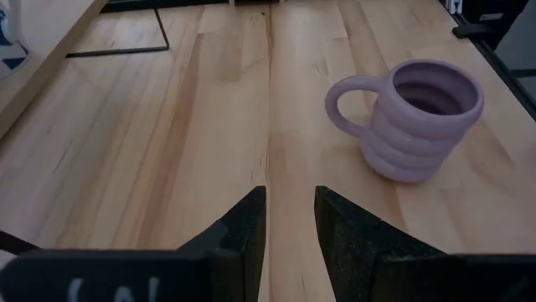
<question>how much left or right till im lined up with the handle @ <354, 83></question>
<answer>Close to 7.1 centimetres to the right.</answer>
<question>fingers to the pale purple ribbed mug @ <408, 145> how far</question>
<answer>Close to 18.9 centimetres.</answer>
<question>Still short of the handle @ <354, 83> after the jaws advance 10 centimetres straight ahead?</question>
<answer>Yes</answer>
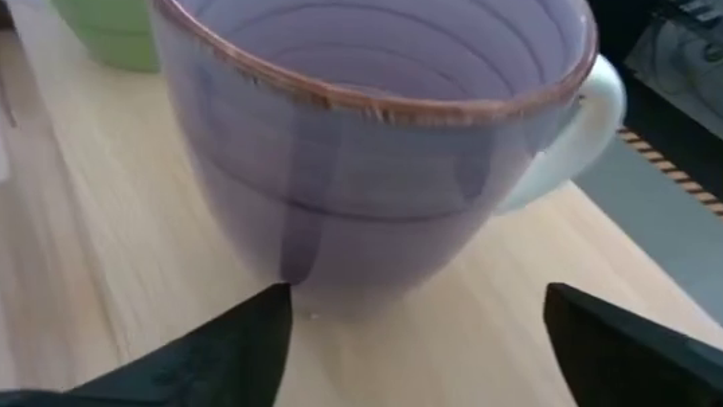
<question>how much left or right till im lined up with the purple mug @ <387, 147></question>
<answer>Close to 1.0 centimetres to the left.</answer>
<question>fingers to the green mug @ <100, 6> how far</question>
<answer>Close to 17.7 centimetres.</answer>
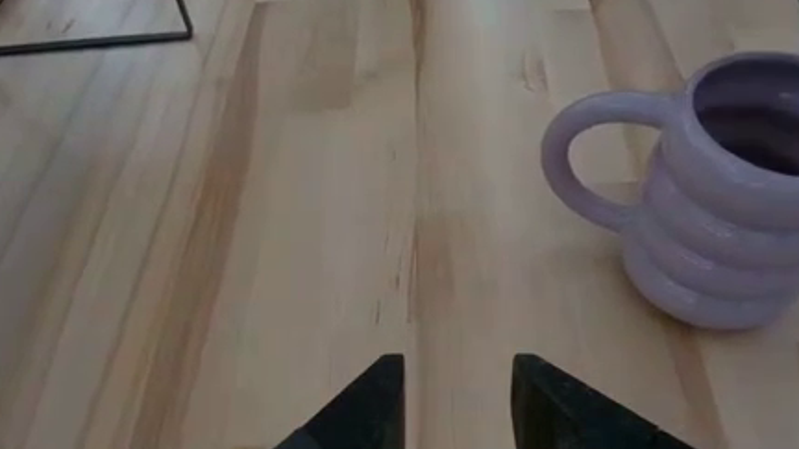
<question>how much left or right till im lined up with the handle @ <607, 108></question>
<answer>Close to 7.3 centimetres to the right.</answer>
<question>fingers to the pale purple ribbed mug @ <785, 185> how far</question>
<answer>Close to 17.5 centimetres.</answer>
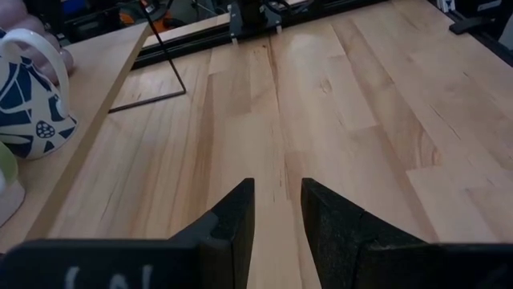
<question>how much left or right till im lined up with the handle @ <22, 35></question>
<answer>Close to 19.7 centimetres to the left.</answer>
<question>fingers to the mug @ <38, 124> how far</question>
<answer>Close to 24.6 centimetres.</answer>
